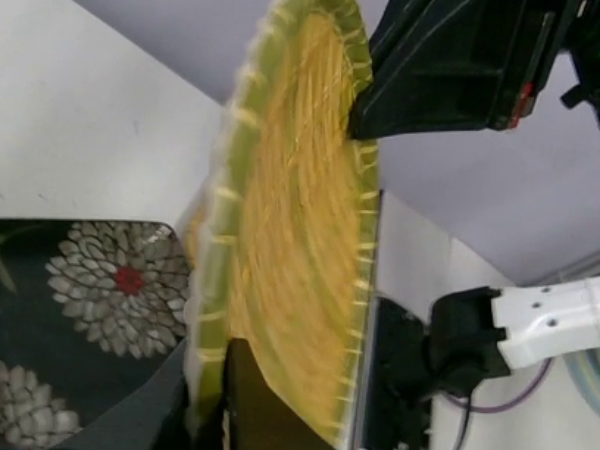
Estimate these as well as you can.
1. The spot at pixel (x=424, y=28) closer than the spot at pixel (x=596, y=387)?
yep
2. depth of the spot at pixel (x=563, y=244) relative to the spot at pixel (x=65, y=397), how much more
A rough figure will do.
452 mm
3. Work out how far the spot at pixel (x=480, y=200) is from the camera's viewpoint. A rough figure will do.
822 mm
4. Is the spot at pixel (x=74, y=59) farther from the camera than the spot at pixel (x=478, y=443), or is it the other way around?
the spot at pixel (x=478, y=443)
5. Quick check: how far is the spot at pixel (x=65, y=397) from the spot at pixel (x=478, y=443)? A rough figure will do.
506 mm
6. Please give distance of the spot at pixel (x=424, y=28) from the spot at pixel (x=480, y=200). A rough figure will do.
623 mm
